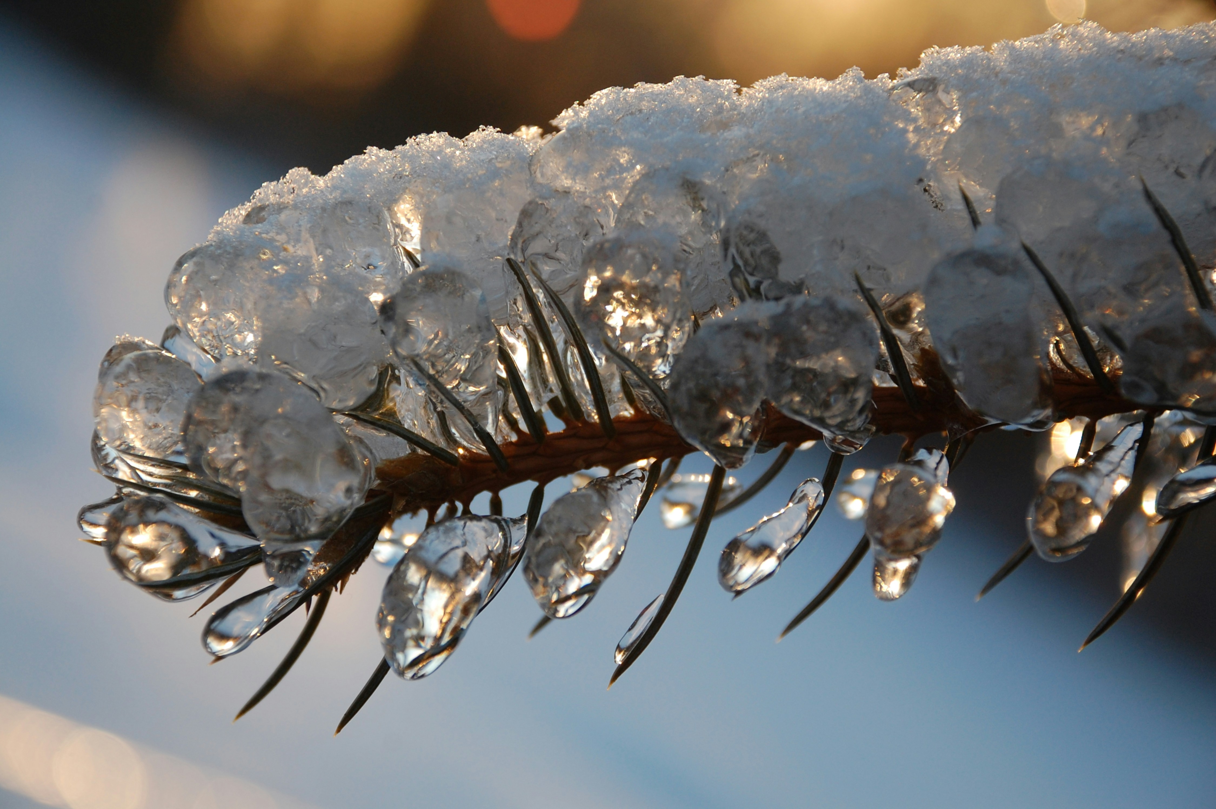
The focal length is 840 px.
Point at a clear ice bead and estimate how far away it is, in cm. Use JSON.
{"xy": [279, 462], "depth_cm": 5.6}
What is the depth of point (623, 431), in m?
0.071
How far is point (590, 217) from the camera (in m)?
0.070
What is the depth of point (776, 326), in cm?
5.5
